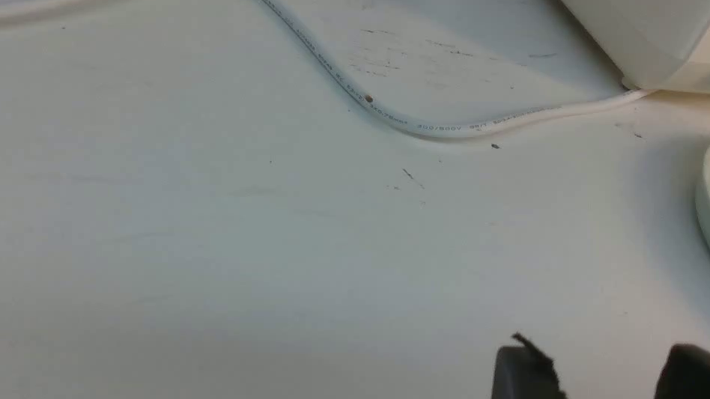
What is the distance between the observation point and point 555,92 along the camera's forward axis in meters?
0.408

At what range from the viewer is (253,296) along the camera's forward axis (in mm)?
242

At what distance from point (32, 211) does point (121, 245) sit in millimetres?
34

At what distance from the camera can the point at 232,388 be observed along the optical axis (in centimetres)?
21.5

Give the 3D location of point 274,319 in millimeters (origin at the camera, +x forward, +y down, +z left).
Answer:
(238, 43, 29)

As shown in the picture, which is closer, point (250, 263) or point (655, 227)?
point (250, 263)

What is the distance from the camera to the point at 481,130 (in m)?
0.355

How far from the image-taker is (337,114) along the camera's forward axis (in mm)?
333

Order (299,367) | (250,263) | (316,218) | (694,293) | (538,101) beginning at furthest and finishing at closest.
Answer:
(538,101)
(694,293)
(316,218)
(250,263)
(299,367)

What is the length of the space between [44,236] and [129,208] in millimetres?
32

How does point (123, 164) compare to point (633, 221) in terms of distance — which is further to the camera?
point (633, 221)

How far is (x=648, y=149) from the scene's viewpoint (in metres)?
0.390

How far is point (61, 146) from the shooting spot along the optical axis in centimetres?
26.8

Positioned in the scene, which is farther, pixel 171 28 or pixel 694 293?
pixel 171 28

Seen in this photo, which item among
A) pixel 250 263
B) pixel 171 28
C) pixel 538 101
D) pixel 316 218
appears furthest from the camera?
pixel 538 101

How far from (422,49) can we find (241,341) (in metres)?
0.235

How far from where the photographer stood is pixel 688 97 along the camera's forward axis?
44.9 centimetres

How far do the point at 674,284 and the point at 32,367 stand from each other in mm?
267

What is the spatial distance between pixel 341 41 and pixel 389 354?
0.665ft

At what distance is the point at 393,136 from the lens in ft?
1.091

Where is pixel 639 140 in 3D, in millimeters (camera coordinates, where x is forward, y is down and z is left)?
(395, -34, -163)

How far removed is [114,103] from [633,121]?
293 millimetres

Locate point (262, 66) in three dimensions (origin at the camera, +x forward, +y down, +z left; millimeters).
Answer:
(344, -67, 47)
